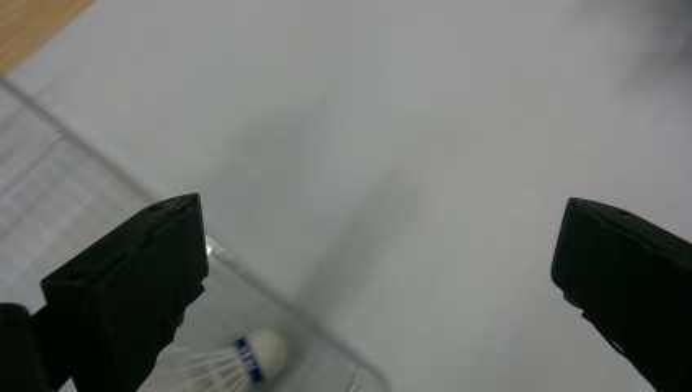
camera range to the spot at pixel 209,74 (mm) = 252
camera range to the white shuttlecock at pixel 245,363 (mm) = 192
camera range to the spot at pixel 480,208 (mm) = 237
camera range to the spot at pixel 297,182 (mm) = 234
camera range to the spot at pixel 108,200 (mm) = 223
